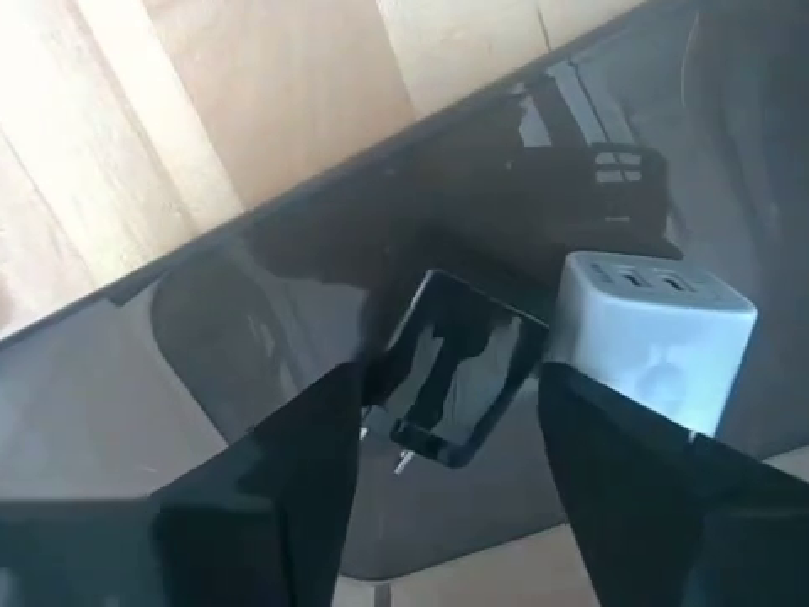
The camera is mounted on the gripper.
Measured against the claw, the white charger near (656, 338) lies right.
The distance from the fingertips to the black plug adapter near (452, 386) is 0.7 centimeters.
In the end effector's frame, the white charger near (656, 338)'s up/down displacement from the approach line is 1.5 centimeters up.
